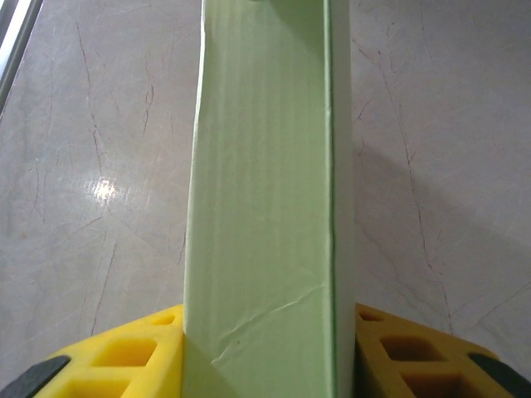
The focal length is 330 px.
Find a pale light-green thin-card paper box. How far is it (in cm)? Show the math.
Position in the image: (270, 275)
Edges: (190, 199), (352, 199)
Size in pixels = 352 - 190 = 162 px
Physical size ≈ 3.9 cm
Depth = focal length × physical size / size in pixels = 330 × 3.9 / 162 = 7.9 cm
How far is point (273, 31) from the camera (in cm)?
8.6
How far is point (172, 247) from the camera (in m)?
0.181
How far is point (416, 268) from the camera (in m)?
0.175
